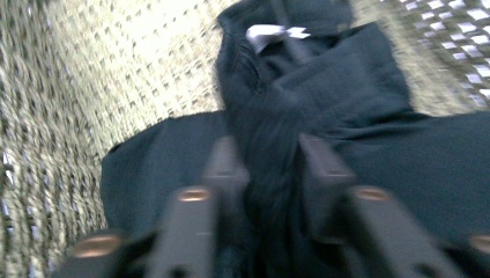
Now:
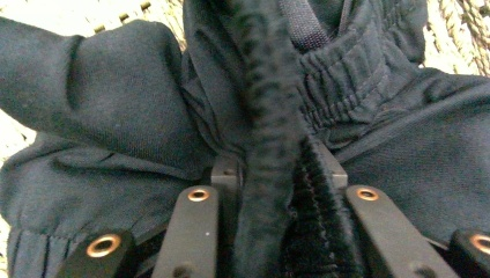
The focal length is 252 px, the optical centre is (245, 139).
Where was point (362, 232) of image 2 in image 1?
on the gripper
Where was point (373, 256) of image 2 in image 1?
on the gripper
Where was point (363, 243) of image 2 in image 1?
on the gripper
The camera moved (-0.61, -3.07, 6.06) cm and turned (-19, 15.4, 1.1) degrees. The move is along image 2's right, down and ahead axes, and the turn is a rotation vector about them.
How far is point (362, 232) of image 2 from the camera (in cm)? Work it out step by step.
Same point in image 1: it moves with the camera, so can't triangulate
Estimated depth ~ 5.8 cm
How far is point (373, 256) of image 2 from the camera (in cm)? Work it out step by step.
Same point in image 1: it moves with the camera, so can't triangulate
Estimated depth ~ 5.4 cm
